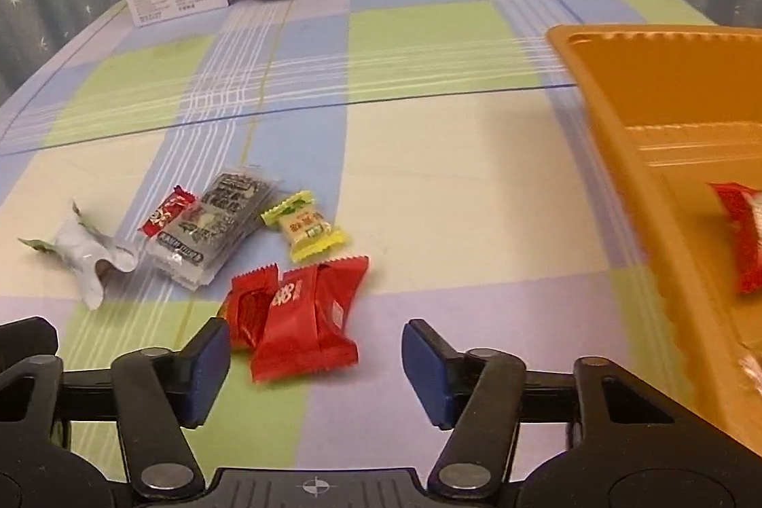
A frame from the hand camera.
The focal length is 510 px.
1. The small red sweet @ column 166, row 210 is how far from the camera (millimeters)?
297mm
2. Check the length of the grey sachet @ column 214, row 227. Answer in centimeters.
7.8cm
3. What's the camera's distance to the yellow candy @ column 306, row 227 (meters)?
0.271m
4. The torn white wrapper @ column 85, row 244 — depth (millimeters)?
280mm
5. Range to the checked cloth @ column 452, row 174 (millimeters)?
296mm
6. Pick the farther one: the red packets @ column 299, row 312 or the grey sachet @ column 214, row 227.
the grey sachet
